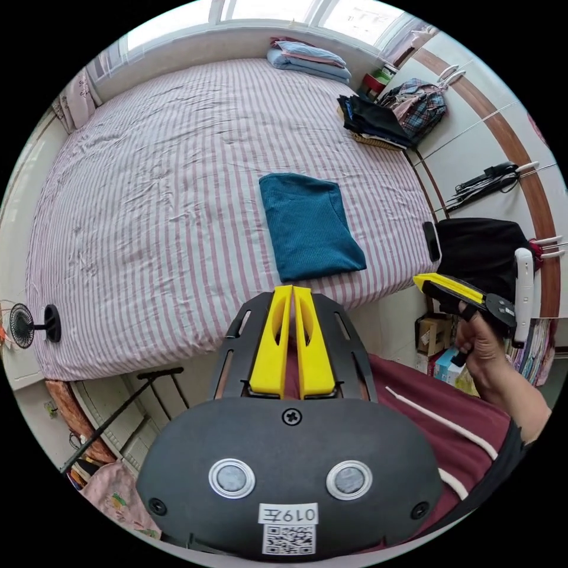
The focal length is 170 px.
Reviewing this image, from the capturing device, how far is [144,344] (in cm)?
39.6

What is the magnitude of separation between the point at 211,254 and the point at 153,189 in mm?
372

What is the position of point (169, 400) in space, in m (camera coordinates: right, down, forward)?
(-0.892, 0.846, 0.885)

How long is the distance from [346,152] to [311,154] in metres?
0.195

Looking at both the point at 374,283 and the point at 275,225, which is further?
the point at 374,283

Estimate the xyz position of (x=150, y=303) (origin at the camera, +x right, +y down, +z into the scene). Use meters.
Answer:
(-0.430, 0.047, 0.414)

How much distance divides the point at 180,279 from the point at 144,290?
0.449ft

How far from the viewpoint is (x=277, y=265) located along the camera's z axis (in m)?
0.483

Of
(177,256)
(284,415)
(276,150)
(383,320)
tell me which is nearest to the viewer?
(284,415)

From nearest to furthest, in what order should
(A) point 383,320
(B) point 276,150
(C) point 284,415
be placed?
(C) point 284,415, (B) point 276,150, (A) point 383,320

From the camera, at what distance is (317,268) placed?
1.569 feet

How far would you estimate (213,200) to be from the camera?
0.468 meters

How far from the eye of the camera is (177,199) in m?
0.447

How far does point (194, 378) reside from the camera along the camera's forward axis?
944 millimetres

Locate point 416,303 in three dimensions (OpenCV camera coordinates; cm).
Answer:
(135.6, 15.9, 142.7)

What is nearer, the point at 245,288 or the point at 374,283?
the point at 245,288

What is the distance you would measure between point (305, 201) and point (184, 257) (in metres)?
0.426

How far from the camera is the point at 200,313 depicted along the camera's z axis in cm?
45.0

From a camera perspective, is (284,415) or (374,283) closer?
(284,415)

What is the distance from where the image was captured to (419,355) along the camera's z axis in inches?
55.77

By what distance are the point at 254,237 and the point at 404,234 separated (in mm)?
650

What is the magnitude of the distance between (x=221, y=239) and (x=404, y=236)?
747 mm

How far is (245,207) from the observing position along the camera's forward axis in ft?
1.604
